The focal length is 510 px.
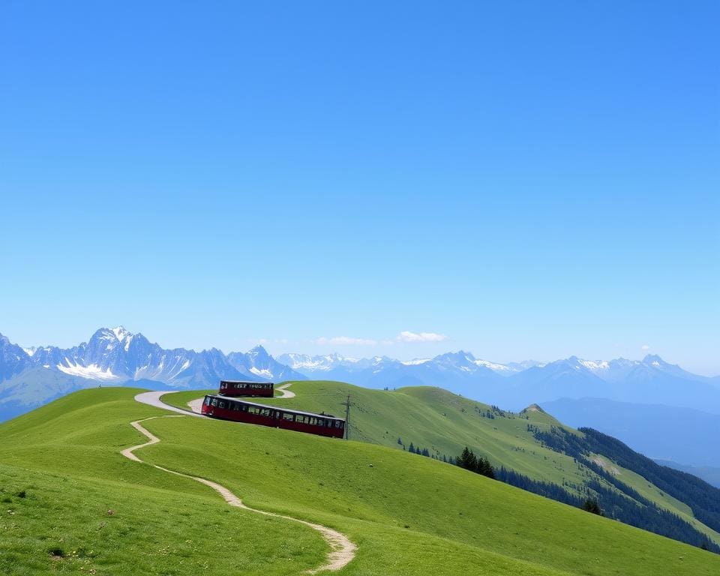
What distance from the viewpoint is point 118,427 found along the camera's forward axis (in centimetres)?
6812

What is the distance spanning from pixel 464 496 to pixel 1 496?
201 ft

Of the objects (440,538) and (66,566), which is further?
(440,538)

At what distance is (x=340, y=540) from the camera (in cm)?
3594

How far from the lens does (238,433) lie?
75.8 m

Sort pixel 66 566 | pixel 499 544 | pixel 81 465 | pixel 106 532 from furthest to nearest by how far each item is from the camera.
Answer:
pixel 499 544 → pixel 81 465 → pixel 106 532 → pixel 66 566

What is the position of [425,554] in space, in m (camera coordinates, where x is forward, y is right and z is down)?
(34.47, 4.45, 18.06)

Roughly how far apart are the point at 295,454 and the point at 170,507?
130ft

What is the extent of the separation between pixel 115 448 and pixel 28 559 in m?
38.6

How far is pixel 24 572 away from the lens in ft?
67.5

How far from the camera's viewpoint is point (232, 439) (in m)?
72.1

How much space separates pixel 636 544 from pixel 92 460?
71.1 m

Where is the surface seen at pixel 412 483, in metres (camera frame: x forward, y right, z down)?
(74.25, 7.61, 28.51)

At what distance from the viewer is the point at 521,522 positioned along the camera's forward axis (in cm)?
7006

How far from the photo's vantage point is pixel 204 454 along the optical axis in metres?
58.9

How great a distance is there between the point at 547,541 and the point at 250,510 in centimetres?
4494

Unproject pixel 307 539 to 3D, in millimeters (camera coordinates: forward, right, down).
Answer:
(33562, -3488, 16597)

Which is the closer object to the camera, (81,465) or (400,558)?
(400,558)

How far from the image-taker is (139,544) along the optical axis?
26.3 metres

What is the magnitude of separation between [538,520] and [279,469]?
37.5 metres

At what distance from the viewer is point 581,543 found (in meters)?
67.6

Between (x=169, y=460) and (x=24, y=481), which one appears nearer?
(x=24, y=481)

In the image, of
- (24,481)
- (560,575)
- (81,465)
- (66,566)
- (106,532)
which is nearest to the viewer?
(66,566)
